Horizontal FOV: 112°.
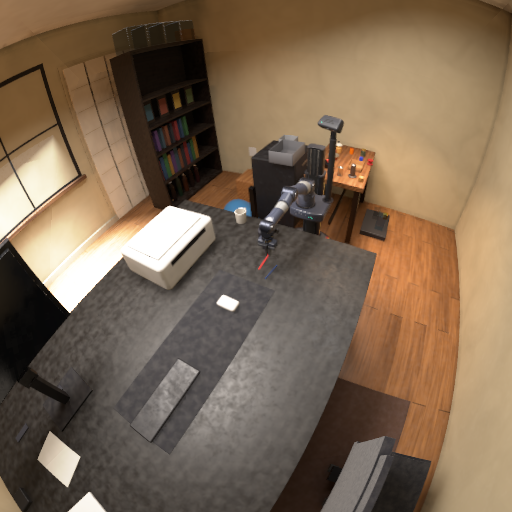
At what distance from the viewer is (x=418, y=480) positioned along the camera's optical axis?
0.801m

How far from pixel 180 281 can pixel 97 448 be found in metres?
1.154

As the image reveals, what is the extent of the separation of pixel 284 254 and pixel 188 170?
8.554 ft

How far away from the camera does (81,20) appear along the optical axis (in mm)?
1693

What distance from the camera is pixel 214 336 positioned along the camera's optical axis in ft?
4.471

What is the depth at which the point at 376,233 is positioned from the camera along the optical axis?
2.809 meters

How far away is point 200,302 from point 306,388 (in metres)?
0.784

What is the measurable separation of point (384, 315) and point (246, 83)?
3237 mm

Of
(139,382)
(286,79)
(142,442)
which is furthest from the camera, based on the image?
(286,79)

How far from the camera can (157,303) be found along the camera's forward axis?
1.546 metres

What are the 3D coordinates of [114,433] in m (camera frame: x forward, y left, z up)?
(0.975, 0.716, -0.898)

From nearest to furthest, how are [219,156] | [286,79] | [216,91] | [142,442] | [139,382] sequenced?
1. [142,442]
2. [139,382]
3. [286,79]
4. [216,91]
5. [219,156]

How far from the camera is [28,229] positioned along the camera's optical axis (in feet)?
7.531

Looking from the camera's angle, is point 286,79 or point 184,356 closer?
point 184,356

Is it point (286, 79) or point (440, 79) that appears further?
point (286, 79)

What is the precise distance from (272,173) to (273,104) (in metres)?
1.196

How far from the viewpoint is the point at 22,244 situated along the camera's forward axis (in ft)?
7.417

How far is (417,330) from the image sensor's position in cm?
199.3

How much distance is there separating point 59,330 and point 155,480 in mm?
1195

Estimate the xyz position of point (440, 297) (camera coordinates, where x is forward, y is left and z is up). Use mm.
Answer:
(2191, -1883, -424)

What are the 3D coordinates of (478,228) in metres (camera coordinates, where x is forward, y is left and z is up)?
(2.049, -2.344, 0.290)

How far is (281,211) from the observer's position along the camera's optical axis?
1539 millimetres
